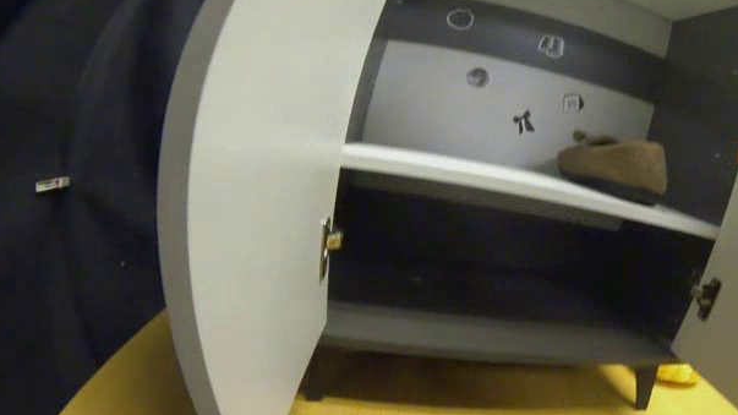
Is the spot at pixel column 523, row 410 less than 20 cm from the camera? nope
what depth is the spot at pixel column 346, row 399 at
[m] 0.422 m
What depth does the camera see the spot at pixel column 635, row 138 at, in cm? 57.7 cm
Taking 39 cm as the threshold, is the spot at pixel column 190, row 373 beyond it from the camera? nope
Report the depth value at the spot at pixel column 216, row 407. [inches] 6.4 in
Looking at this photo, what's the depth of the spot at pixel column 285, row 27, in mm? 174 mm
